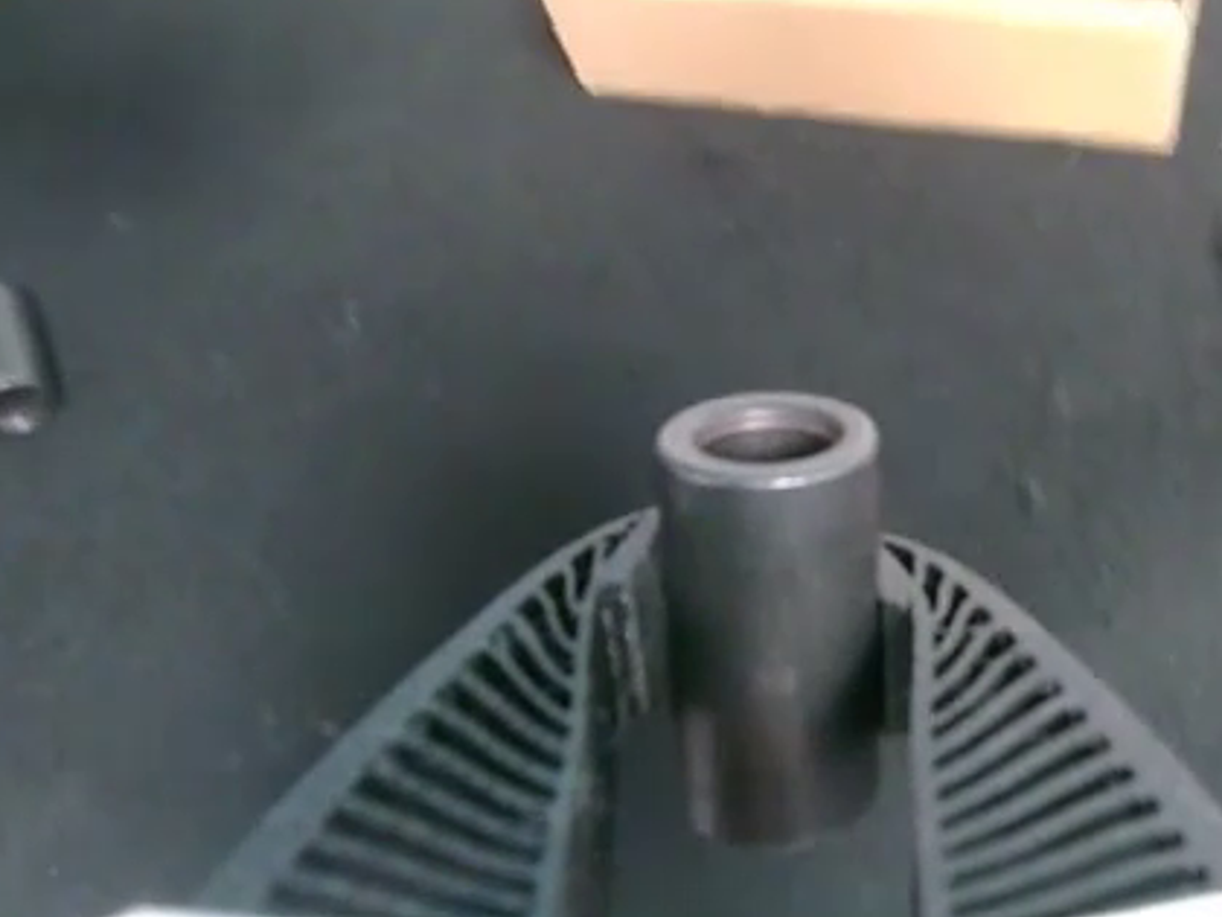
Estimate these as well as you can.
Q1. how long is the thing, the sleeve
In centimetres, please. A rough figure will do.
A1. 4 cm

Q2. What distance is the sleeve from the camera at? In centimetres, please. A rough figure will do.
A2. 11 cm

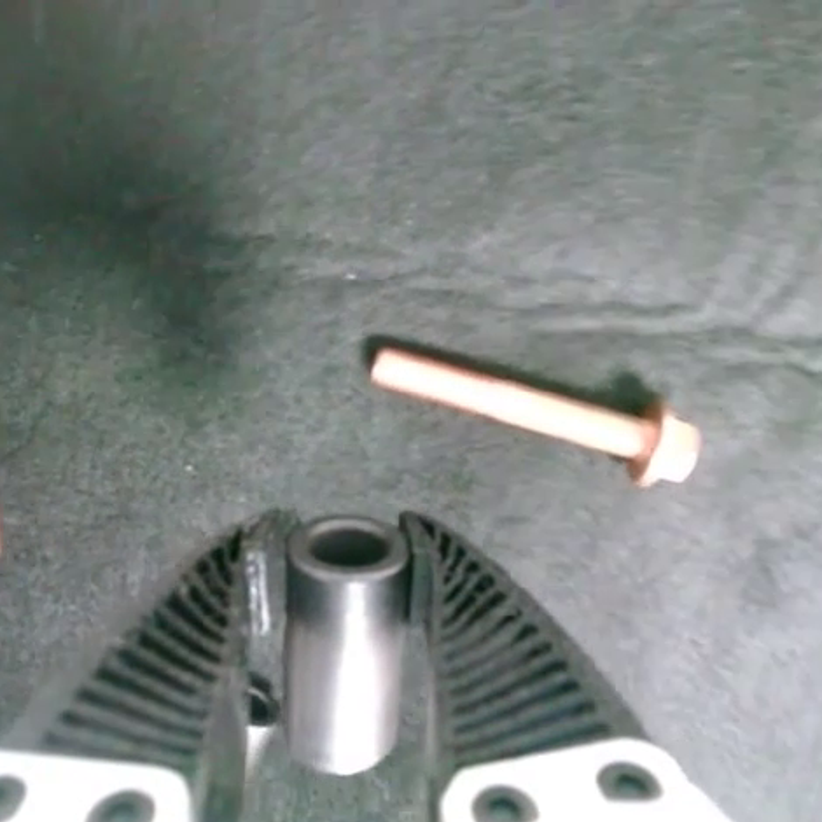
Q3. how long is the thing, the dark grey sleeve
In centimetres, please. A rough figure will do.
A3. 4 cm

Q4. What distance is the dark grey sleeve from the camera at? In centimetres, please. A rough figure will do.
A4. 12 cm

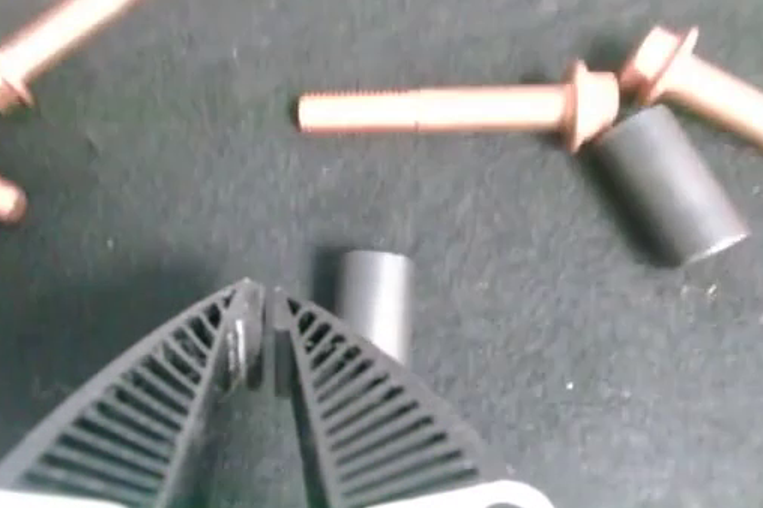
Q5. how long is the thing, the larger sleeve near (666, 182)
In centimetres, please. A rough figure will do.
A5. 4 cm

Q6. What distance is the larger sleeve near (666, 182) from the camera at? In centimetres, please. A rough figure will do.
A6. 16 cm

